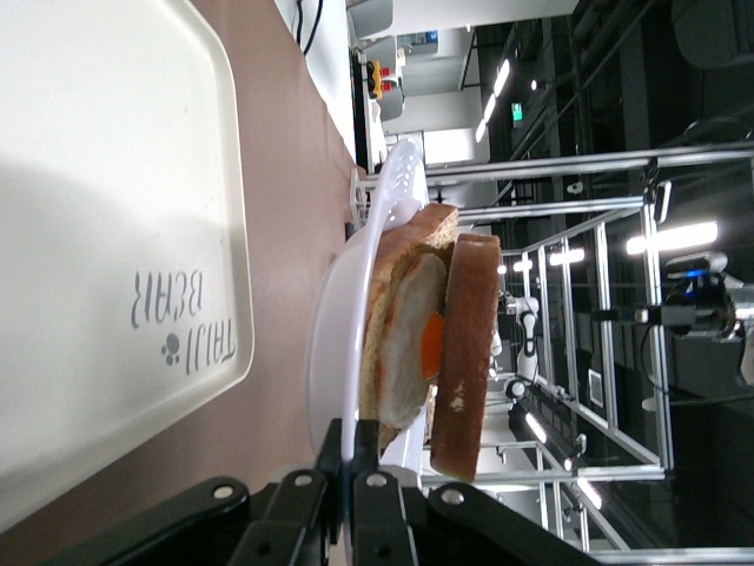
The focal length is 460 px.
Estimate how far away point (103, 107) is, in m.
0.227
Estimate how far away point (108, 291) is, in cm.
22.3
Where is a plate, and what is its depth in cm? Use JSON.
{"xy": [126, 324], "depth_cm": 23.4}
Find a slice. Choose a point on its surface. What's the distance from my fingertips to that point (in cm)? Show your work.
Where the fingertips would meet: pixel (352, 461), depth ≈ 16.4 cm
Slice: pixel (473, 277), depth ≈ 17.2 cm
Ahead = object depth - fingertip depth = 17.2 - 16.4 = 0.8 cm
Right of the fingertips ≈ 4.5 cm
Down from the fingertips ≈ -6.6 cm
Straight-line distance = √(ahead² + right² + down²) = √(0.8² + 4.5² + (-6.6)²) = 8.0 cm
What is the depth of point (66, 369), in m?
0.192
